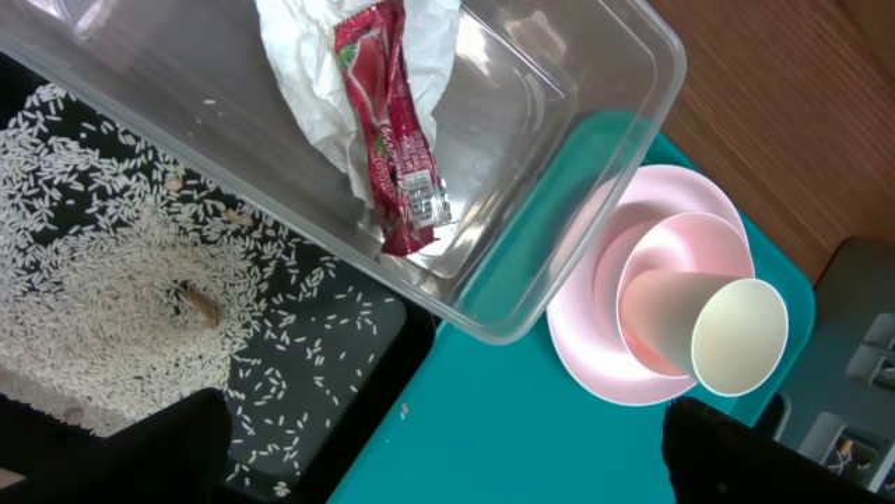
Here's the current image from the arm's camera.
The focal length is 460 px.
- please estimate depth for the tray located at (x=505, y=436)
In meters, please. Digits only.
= 0.348
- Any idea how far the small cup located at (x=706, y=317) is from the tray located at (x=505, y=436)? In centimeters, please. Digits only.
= 16.8
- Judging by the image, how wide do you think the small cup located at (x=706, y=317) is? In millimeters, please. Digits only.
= 66
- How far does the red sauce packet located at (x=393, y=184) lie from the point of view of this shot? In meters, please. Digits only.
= 0.246
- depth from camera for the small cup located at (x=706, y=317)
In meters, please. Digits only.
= 0.285
